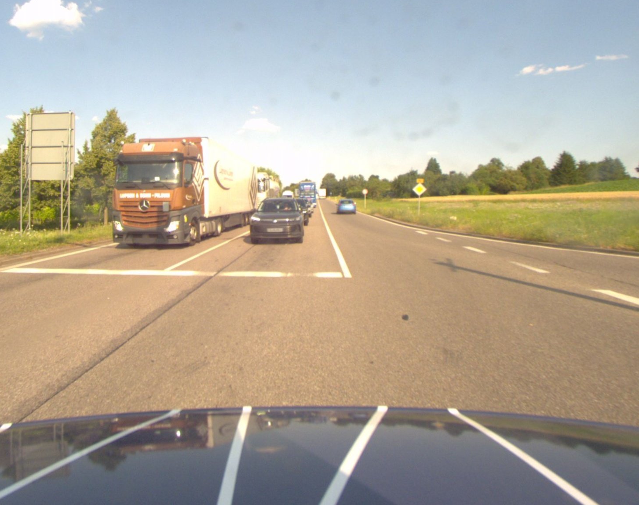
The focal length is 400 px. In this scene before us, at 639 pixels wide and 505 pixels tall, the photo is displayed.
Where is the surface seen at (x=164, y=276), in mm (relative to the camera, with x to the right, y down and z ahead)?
(-3496, 562, 8547)

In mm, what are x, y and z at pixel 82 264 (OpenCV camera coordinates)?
(-6531, 361, 10042)

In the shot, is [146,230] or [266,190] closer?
[146,230]

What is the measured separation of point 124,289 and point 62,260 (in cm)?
489

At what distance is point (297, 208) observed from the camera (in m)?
15.4

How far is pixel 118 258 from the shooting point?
10.9 m

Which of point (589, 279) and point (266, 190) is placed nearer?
point (589, 279)

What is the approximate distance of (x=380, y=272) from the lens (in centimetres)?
940

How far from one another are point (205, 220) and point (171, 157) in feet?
11.1

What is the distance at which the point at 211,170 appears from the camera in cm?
1509

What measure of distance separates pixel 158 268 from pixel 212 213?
611 cm

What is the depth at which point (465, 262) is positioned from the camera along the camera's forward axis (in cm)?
1097

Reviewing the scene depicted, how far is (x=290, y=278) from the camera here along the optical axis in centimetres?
861

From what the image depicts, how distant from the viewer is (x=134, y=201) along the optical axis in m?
11.7

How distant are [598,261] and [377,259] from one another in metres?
5.21

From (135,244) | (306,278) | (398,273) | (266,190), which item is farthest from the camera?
(266,190)

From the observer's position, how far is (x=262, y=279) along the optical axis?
8.42 m

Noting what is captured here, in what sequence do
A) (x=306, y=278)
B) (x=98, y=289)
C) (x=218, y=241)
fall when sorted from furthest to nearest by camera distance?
1. (x=218, y=241)
2. (x=306, y=278)
3. (x=98, y=289)

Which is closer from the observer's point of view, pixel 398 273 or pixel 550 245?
pixel 398 273

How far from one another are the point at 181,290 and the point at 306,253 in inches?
217

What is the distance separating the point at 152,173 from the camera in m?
13.7

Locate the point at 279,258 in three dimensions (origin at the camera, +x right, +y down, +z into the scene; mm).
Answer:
(-1233, 160, 11244)

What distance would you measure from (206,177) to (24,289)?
8.39 meters
